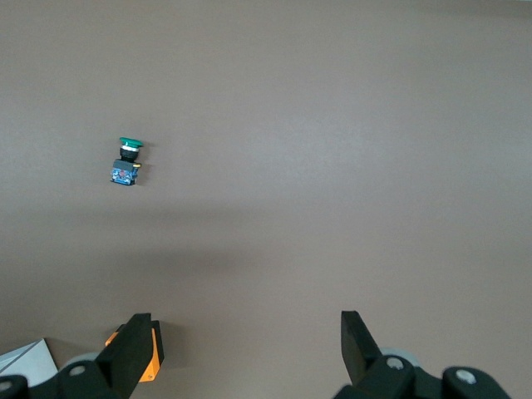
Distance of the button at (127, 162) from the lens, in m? about 0.545 m
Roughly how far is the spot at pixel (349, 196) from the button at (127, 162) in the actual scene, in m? about 0.392 m
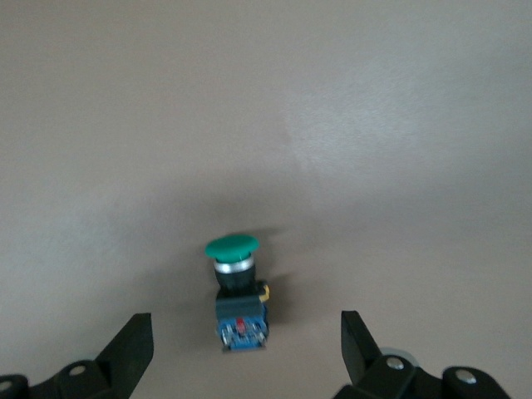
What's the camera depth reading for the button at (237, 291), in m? about 0.234 m
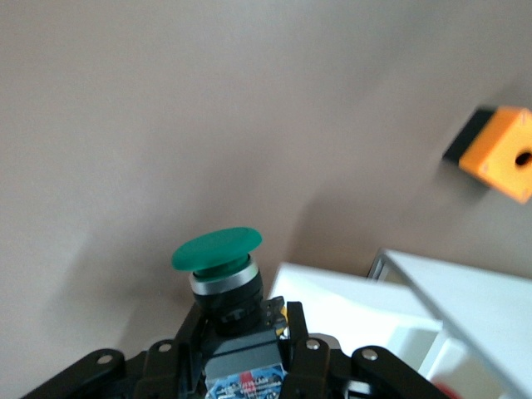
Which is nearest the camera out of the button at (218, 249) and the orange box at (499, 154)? the button
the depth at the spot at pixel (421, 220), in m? about 0.418 m
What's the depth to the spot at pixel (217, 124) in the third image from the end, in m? about 0.564 m
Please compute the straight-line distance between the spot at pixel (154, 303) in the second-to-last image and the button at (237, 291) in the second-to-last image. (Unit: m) about 0.076 m
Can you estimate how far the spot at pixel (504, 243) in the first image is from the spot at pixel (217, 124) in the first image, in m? about 0.574 m
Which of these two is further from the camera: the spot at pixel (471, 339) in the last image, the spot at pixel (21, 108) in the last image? the spot at pixel (21, 108) in the last image
